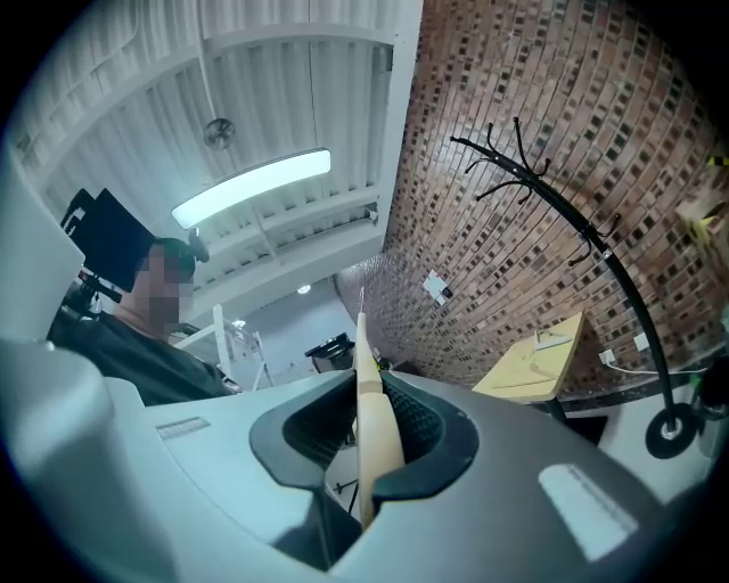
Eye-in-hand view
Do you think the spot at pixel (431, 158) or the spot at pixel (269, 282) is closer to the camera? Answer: spot at pixel (431, 158)
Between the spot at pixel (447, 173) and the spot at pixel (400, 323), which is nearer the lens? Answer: spot at pixel (447, 173)
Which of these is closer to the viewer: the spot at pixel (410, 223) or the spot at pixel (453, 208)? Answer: spot at pixel (453, 208)
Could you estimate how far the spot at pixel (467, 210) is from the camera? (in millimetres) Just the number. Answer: 989
